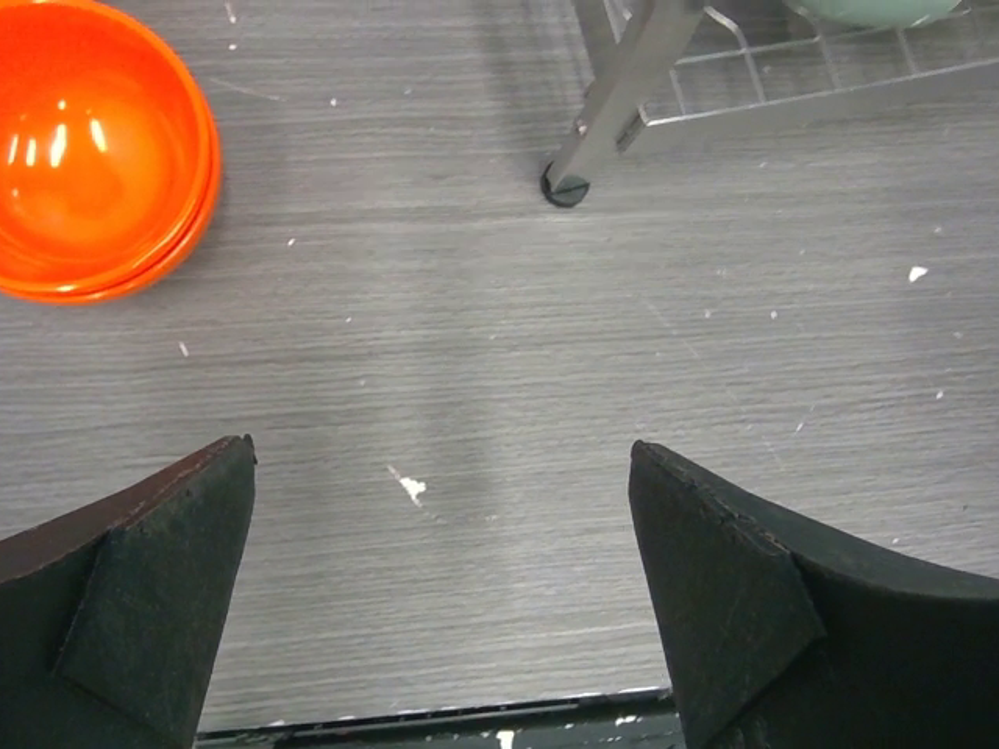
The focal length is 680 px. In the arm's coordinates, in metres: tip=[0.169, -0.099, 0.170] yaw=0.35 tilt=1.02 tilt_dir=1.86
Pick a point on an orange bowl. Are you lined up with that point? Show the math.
Orange bowl: pixel (44, 124)
Spot straight below the gripper: (407, 469)
Error right in the picture ≈ -0.147 m
Error up in the picture ≈ 0.133 m
Picture right, in the arm's axes = (cos(yaw), sin(yaw)) = (cos(0.35), sin(0.35)) = (0.939, 0.343)
Picture up, in the arm's axes = (-sin(yaw), cos(yaw)) = (-0.343, 0.939)
Move = error right * picture right + error up * picture up = -0.147 * (0.939, 0.343) + 0.133 * (-0.343, 0.939) = (-0.184, 0.074) m
New position = tip + move = (0.169, -0.099) + (-0.184, 0.074) = (-0.015, -0.025) m
Distance to move = sqrt((-0.184)^2 + 0.074^2) = 0.198 m
Lined up (within 0.02 m)? 0.198 >= 0.02, so no
